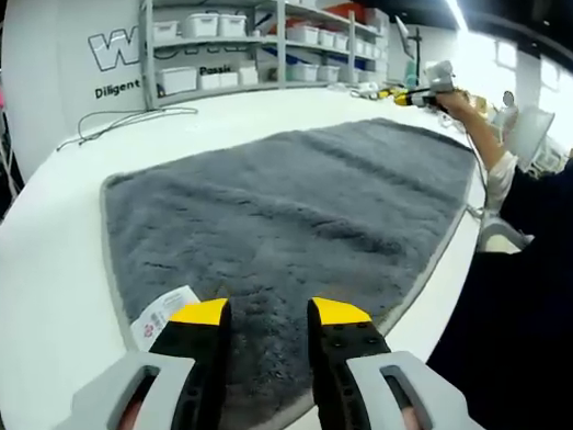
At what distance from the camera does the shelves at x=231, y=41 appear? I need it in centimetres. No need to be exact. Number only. 181
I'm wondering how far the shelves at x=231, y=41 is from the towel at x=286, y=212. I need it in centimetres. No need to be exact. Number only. 242
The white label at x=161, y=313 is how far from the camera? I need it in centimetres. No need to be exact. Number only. 12
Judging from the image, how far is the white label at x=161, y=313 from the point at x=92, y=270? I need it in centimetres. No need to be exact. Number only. 10
